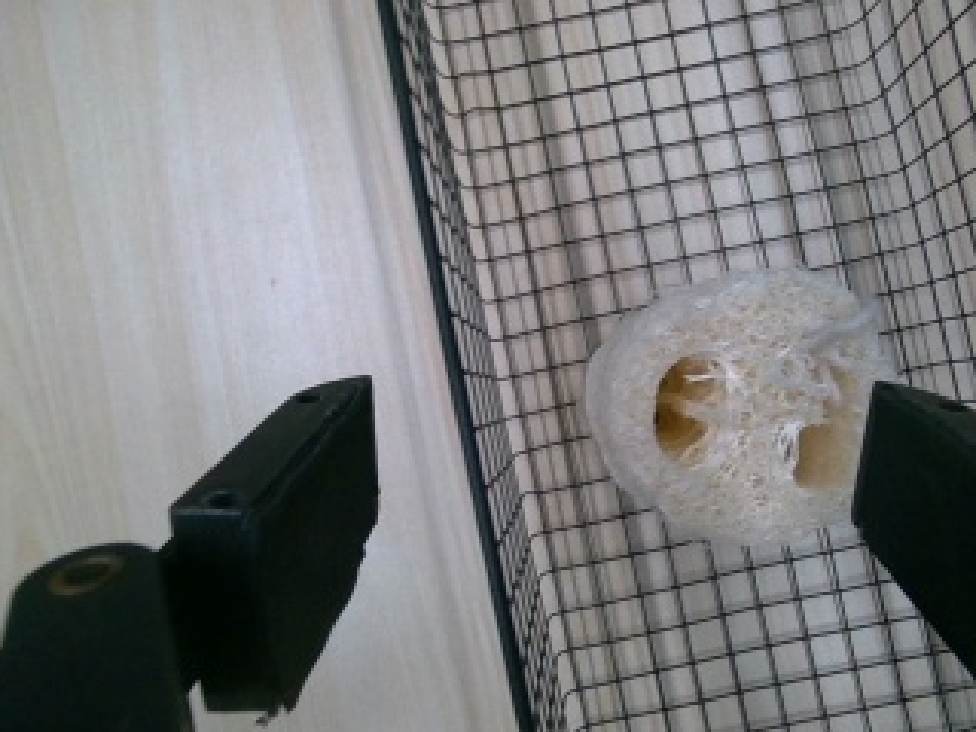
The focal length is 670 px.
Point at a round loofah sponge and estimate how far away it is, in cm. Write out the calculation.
Position in the image: (733, 373)
Endpoints: (604, 459), (888, 364)
Size in the image = √((888 − 604)² + (459 − 364)²) = 299 px
Physical size ≈ 6.3 cm
Depth = focal length × physical size / size in the image = 670 × 6.3 / 299 = 14.1 cm
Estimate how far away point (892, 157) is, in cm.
22.4
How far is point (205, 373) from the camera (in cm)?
22.7
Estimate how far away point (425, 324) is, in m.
0.226
